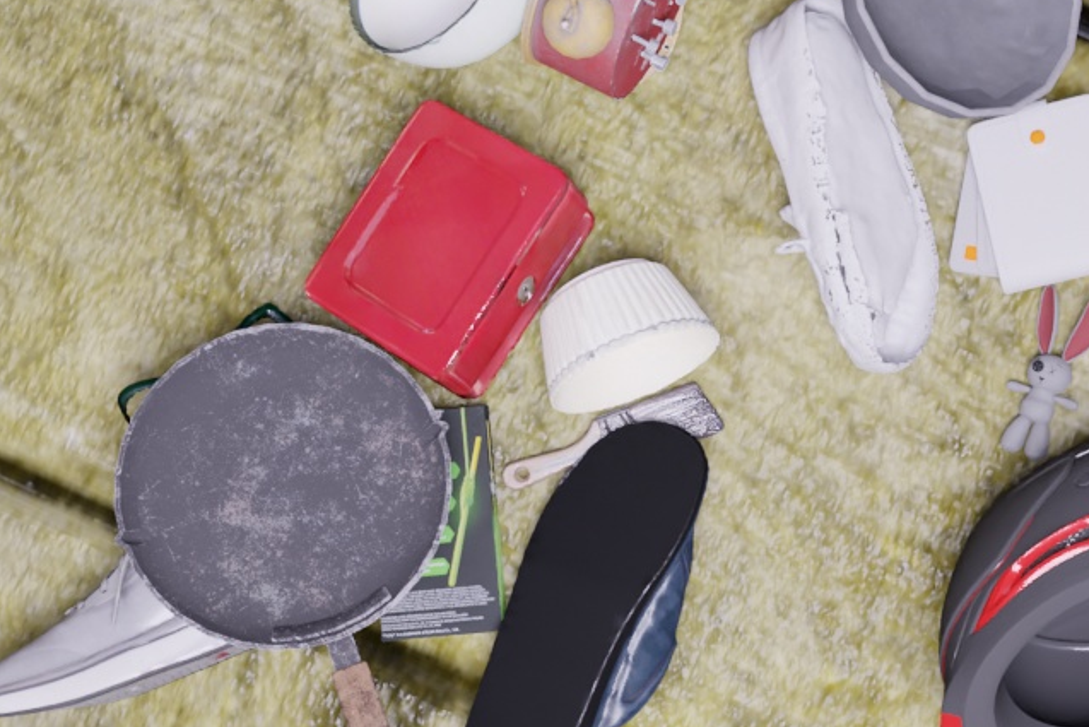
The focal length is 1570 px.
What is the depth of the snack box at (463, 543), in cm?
104.0
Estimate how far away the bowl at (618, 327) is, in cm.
100.3
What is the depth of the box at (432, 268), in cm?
100.8
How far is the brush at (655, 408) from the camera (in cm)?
104.3
